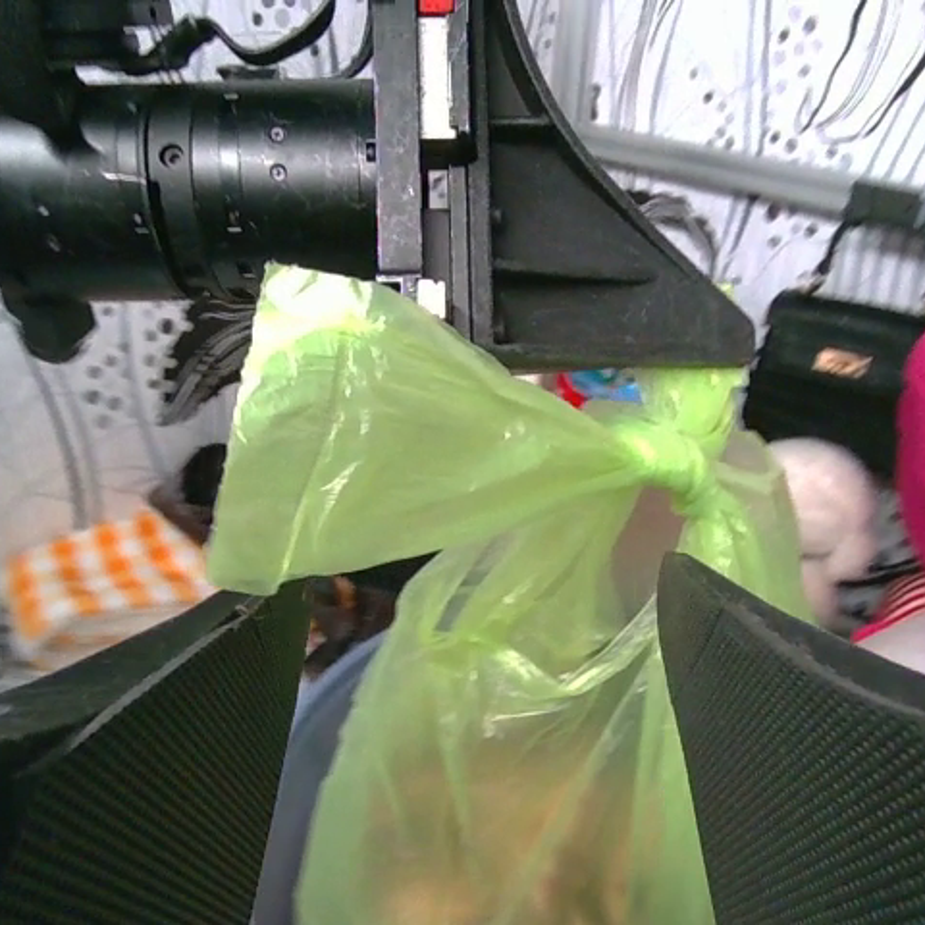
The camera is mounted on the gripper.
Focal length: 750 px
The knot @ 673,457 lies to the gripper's right.
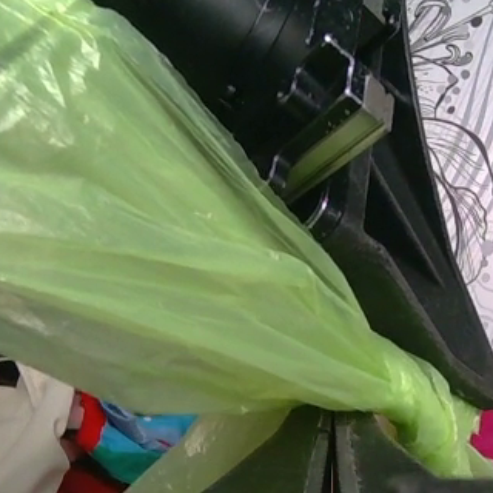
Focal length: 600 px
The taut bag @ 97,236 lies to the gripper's left.
